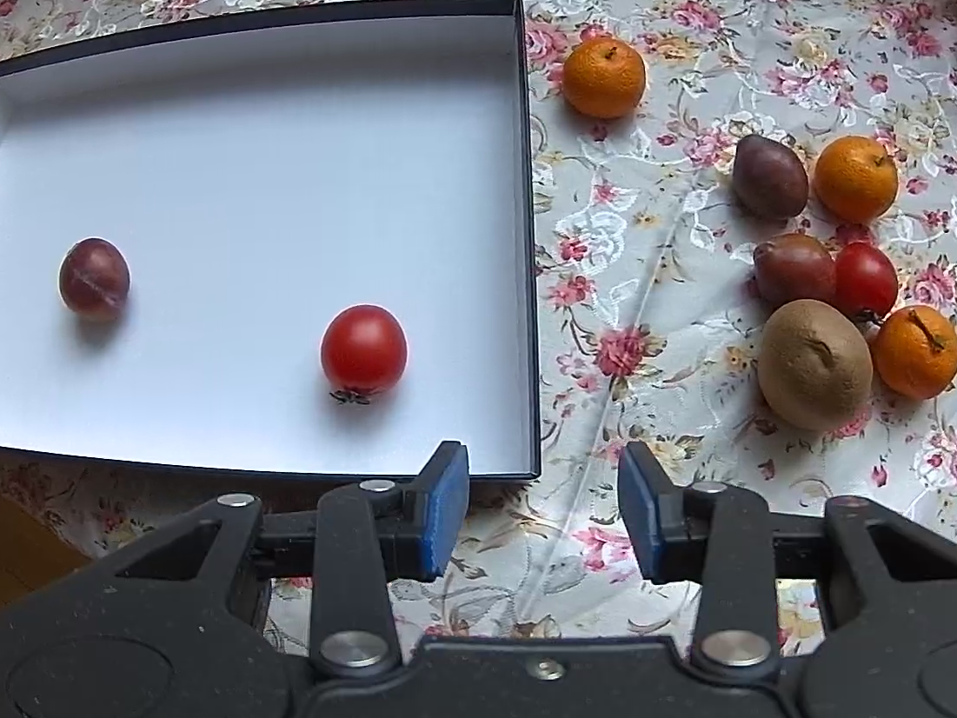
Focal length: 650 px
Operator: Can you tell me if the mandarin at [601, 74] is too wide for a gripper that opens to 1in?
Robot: Yes.
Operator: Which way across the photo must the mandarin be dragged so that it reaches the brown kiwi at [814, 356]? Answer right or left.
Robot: Right.
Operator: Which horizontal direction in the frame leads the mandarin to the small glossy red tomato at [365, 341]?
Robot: Left.
